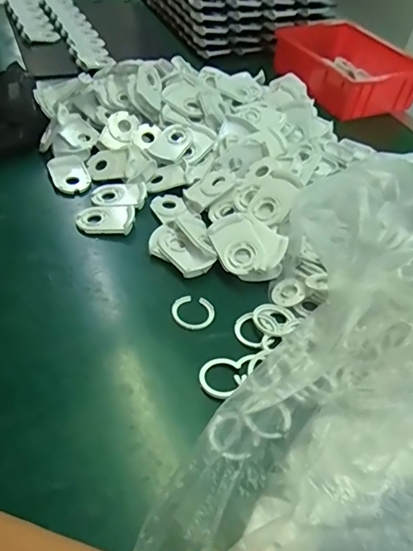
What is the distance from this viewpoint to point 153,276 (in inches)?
25.05

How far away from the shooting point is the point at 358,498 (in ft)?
1.193

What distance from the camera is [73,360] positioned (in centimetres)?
51.7

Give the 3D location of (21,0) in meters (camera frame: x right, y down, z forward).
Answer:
(-0.520, -0.768, 1.333)

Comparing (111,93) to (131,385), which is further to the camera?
(111,93)

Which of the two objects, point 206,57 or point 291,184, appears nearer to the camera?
point 291,184

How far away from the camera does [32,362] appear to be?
0.503 meters

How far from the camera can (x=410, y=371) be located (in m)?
0.432

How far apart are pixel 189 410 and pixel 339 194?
0.342 metres

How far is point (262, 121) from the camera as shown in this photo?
2.772 ft

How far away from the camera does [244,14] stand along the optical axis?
118.7cm

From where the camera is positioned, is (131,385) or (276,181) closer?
(131,385)

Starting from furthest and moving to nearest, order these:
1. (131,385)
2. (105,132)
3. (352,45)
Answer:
(352,45) > (105,132) > (131,385)

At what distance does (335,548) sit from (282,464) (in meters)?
0.086

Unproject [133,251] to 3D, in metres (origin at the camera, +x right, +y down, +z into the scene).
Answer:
(-0.105, -0.034, 0.667)

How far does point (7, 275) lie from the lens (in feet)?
1.913

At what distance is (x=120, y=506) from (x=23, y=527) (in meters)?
0.098

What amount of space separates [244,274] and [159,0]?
1.060m

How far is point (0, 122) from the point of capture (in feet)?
2.557

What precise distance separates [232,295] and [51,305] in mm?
233

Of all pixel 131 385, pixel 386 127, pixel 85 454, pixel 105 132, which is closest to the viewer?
pixel 85 454

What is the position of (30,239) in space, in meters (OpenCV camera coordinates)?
(-0.246, -0.050, 0.642)

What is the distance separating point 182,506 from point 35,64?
3.361ft
